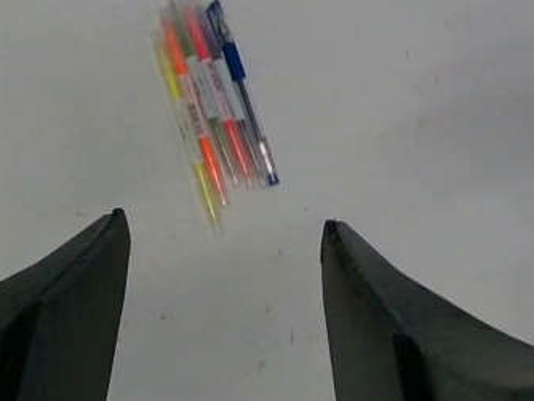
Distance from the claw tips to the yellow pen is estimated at 12.6 inches.
